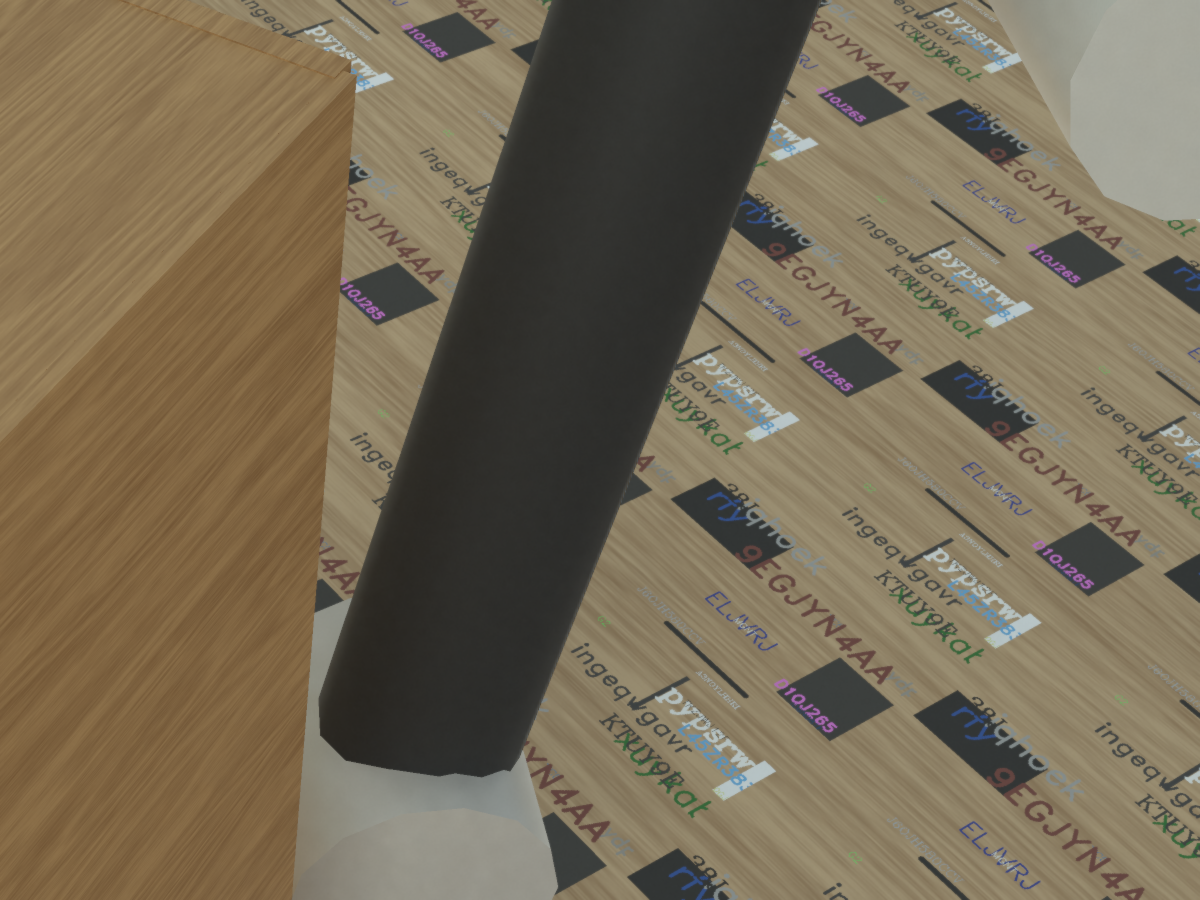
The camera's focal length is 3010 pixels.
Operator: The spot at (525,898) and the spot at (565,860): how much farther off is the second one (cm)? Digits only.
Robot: 19.9
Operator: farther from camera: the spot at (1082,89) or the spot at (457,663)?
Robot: spot at (457,663)
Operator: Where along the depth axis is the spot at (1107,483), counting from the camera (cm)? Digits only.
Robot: 139.4
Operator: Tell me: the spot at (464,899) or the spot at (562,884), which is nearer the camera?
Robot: spot at (464,899)
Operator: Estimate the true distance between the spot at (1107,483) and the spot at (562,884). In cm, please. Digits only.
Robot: 36.6
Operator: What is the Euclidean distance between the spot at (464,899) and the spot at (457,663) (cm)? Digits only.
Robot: 9.6
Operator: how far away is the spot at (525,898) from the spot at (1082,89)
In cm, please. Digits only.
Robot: 38.3
